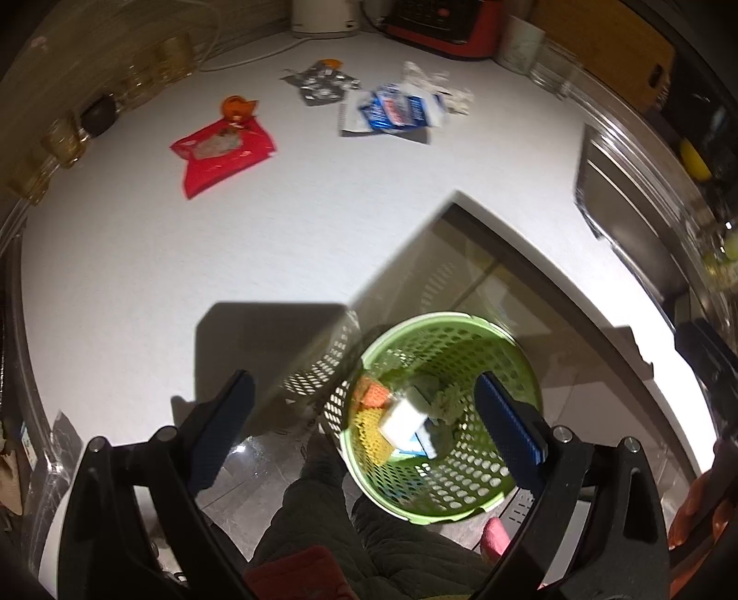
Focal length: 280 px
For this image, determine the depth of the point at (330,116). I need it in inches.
10.1 inches.
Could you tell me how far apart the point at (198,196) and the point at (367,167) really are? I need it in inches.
5.9 inches.
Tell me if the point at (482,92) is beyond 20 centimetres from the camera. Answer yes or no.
Yes.
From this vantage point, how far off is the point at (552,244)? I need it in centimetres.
21.4 centimetres.
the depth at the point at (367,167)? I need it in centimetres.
22.6 centimetres.
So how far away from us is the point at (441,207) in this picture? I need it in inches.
8.5 inches.
